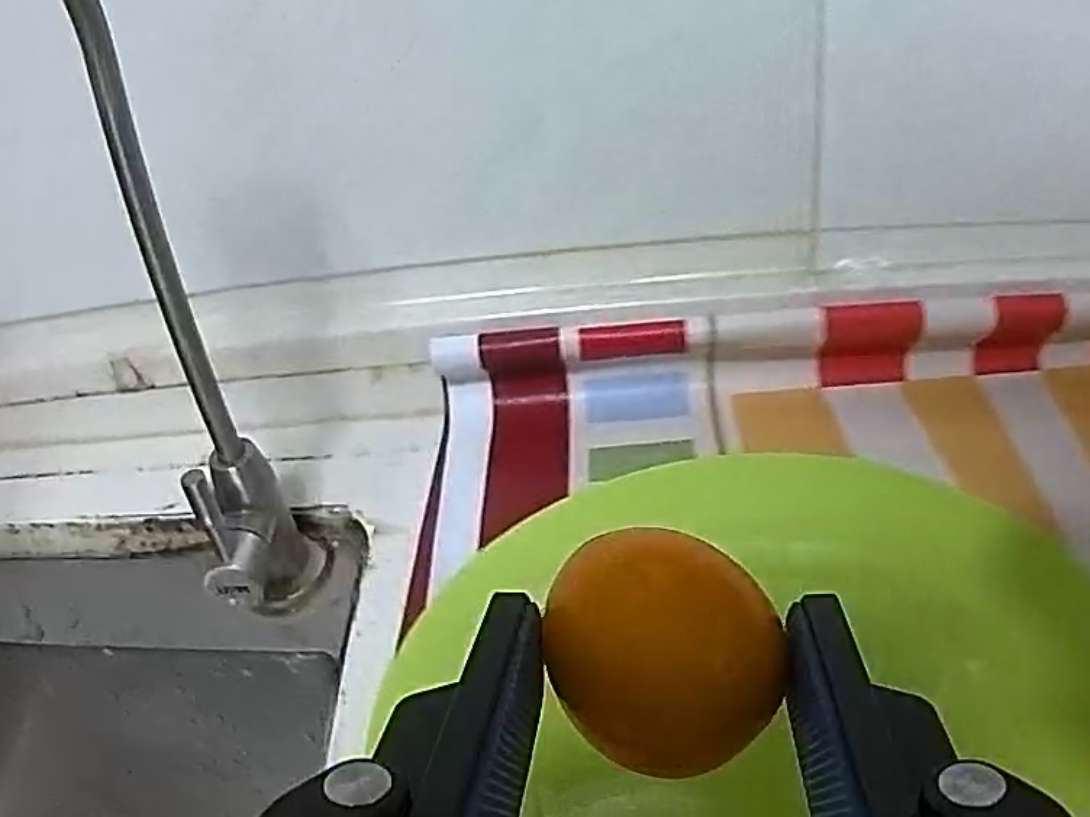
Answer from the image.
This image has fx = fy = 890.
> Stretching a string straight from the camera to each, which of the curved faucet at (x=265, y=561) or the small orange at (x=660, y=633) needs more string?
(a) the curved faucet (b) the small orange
(a) the curved faucet
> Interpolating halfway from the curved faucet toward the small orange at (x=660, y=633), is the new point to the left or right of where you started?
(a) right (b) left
(a) right
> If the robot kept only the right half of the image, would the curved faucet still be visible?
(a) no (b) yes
(a) no
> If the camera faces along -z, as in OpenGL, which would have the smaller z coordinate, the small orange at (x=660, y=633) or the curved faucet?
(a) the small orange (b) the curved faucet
(b) the curved faucet
